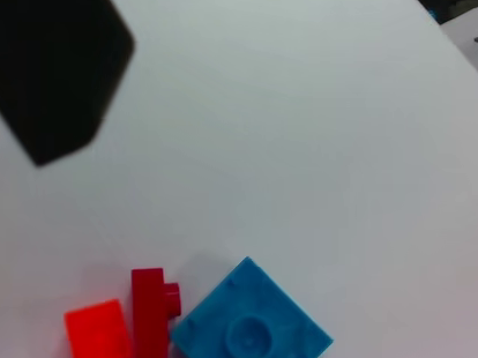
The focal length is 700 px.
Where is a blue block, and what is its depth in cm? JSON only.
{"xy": [252, 337], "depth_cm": 19.3}
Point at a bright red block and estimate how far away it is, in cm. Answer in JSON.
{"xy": [98, 336], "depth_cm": 19.2}
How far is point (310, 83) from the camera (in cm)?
23.2
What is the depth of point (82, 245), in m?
0.212
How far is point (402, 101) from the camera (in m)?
0.229
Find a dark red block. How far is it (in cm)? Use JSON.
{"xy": [154, 321], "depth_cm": 19.0}
